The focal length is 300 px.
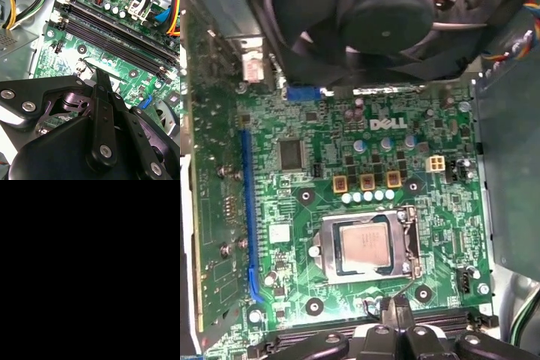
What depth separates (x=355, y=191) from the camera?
0.673ft

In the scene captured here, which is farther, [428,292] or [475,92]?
[475,92]

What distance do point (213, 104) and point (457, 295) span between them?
0.639ft

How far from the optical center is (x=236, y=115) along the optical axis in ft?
0.62

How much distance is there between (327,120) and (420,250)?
0.11 meters

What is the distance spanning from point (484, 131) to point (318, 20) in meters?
0.15

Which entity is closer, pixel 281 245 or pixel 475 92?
pixel 281 245

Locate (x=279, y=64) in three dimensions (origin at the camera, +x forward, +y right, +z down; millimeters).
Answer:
(135, -36, -52)

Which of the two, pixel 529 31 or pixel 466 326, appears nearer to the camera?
pixel 529 31

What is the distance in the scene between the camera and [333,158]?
0.21 metres

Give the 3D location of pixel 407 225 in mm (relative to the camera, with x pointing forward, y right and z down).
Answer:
(204, 33, 32)

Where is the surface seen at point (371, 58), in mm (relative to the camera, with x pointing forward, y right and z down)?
(154, 6, -63)

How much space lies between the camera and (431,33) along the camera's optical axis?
14.8cm

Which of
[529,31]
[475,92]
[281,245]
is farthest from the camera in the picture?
[475,92]

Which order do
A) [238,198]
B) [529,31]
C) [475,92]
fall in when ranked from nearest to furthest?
[529,31]
[238,198]
[475,92]

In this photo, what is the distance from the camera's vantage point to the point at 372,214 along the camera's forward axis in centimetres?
20.2

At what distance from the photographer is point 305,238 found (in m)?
0.20

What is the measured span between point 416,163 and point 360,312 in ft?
0.36

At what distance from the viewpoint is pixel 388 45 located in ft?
0.41

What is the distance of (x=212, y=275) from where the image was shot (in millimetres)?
141

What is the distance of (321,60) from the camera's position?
14.5 centimetres

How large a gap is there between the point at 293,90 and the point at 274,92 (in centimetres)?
2.0

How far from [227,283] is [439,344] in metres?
0.11
